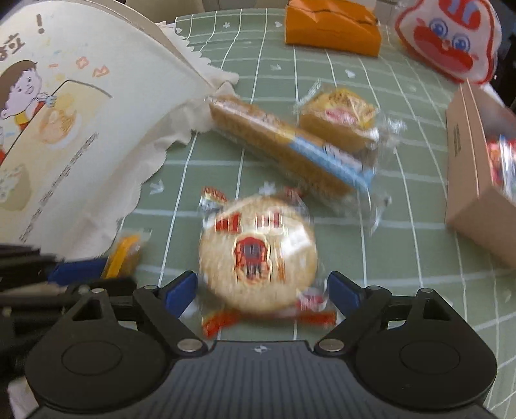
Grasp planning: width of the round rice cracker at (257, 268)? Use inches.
Roughly 2.6in
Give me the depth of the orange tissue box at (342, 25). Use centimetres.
Roughly 25.9cm
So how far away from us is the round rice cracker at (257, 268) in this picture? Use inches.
Roughly 4.8in
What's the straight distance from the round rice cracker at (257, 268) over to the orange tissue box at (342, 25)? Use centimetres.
Roughly 36.5cm
